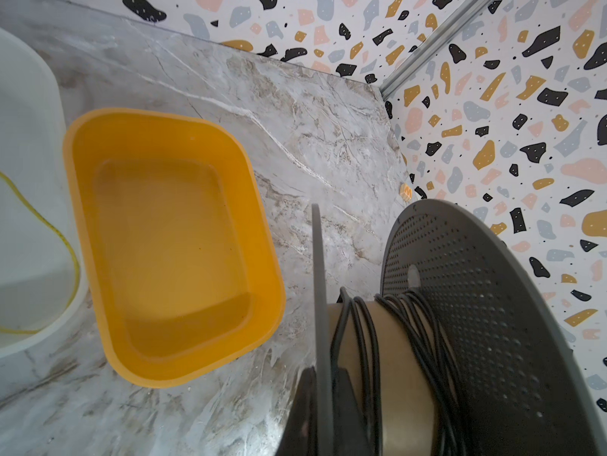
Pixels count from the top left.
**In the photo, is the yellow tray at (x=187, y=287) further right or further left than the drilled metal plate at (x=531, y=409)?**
left

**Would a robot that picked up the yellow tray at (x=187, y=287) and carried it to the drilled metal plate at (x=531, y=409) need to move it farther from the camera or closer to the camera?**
closer

